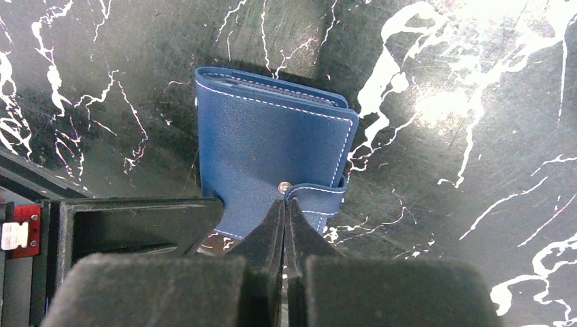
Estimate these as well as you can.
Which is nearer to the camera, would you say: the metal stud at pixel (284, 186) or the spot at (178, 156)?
The metal stud at pixel (284, 186)
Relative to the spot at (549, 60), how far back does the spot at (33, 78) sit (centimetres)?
Approximately 6.6 centimeters
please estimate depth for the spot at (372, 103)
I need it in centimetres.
Approximately 13.7 centimeters
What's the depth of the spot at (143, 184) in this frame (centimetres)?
Approximately 20.9 centimeters
